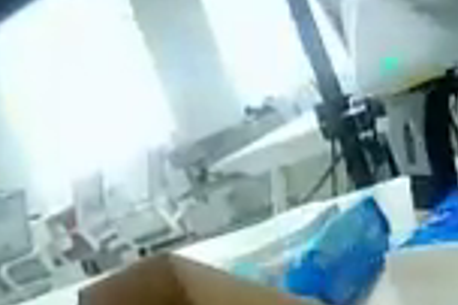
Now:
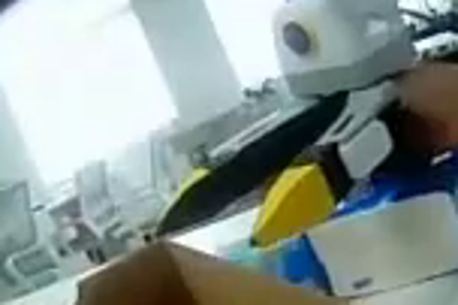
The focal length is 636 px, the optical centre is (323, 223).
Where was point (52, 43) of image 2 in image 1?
[55, 52]
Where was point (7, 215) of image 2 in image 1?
[3, 223]
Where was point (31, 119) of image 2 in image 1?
[31, 127]
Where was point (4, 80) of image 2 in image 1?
[5, 86]
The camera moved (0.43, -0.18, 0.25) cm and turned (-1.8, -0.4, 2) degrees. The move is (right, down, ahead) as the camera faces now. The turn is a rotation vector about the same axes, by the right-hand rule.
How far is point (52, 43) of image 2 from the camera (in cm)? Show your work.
In image 1: (55, 52)
Lens distortion: too large to triangulate
Estimated depth ~ 472.9 cm
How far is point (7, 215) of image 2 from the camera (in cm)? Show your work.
In image 1: (3, 223)
Lens distortion: too large to triangulate
Estimated depth ~ 304.6 cm
